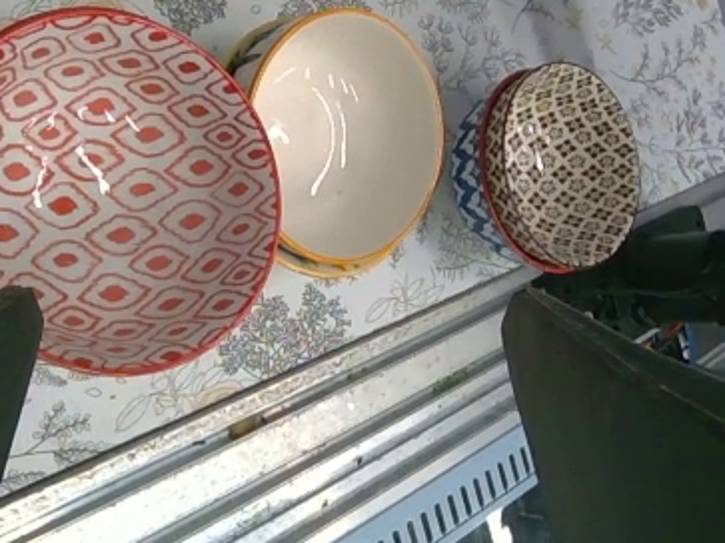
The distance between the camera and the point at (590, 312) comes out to 53.5 centimeters.
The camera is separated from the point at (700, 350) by 65.7 centimeters.
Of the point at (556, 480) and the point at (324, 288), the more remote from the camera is the point at (324, 288).
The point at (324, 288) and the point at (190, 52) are 18.1 centimeters apart.
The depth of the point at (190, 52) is 25.9 centimeters.
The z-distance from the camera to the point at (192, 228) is 29.0 centimeters.
